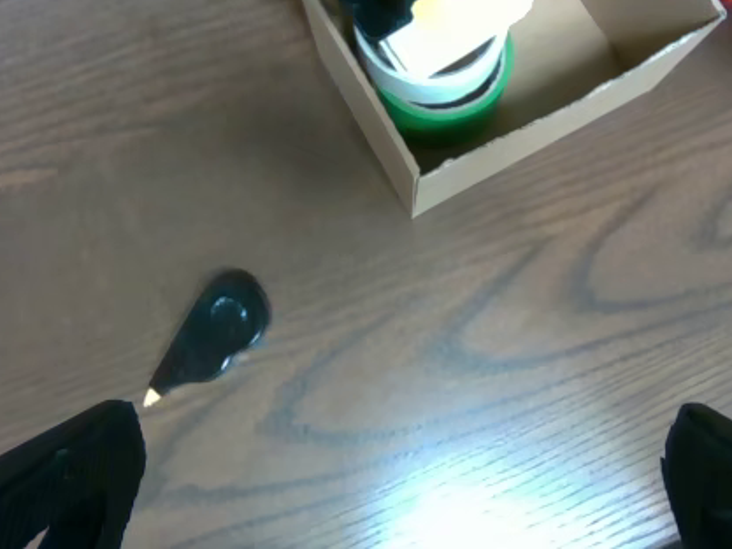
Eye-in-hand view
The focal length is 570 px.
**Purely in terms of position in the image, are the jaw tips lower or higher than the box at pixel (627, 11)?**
lower

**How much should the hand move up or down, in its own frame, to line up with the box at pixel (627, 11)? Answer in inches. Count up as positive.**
1.6

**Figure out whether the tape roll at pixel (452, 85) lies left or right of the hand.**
right

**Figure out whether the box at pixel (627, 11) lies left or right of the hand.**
right

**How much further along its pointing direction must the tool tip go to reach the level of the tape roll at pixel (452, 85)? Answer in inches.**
9.4

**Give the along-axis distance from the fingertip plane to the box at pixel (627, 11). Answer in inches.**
12.7

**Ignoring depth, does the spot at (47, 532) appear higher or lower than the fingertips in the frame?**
lower

